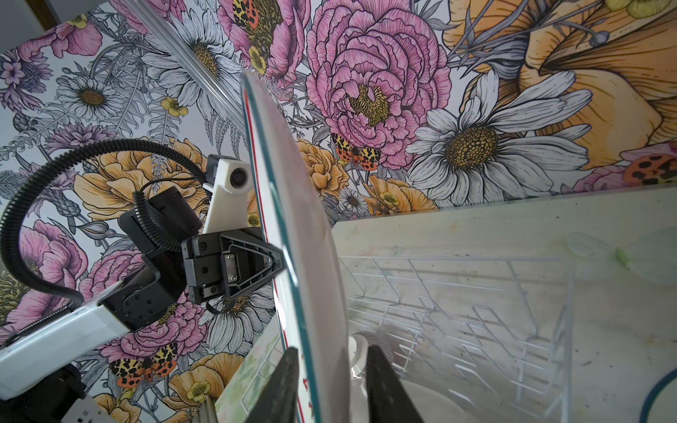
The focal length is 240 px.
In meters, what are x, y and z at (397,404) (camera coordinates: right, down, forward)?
(0.018, 0.045, 0.063)

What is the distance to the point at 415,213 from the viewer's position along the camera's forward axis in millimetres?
660

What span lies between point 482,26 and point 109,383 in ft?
3.59

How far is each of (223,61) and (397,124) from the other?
0.57m

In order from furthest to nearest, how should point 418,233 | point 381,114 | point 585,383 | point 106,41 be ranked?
point 106,41, point 418,233, point 381,114, point 585,383

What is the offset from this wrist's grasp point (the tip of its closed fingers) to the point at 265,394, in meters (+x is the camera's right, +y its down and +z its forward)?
(-0.018, -0.005, -0.026)

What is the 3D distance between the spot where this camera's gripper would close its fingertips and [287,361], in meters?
0.02

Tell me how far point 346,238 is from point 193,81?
0.71 meters

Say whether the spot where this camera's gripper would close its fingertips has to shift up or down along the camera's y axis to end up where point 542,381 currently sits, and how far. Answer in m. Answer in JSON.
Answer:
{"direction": "down", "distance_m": 0.124}

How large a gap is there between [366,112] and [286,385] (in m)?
0.57

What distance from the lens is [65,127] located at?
24.34 inches

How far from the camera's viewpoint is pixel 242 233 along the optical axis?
0.807 ft

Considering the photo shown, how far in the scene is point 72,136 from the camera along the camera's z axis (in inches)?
24.63

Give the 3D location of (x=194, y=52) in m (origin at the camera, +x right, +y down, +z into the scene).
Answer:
(-0.439, -0.513, 0.757)

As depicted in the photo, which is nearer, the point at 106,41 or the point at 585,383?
the point at 585,383

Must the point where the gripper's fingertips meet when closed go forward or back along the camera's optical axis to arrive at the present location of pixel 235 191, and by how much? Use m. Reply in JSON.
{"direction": "forward", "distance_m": 0.164}

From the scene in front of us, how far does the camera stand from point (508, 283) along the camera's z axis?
0.38 metres

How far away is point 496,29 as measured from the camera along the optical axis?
32.8cm

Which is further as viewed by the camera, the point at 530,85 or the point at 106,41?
the point at 106,41

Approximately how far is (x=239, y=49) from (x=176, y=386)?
3.065ft

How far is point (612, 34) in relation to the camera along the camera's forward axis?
27.6 centimetres

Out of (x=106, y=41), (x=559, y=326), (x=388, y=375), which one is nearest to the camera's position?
(x=388, y=375)

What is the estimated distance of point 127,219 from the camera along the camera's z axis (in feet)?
0.93

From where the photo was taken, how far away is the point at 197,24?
66.3cm

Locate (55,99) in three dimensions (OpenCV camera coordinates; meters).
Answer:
(-0.711, -0.302, 0.611)

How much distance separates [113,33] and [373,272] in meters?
0.97
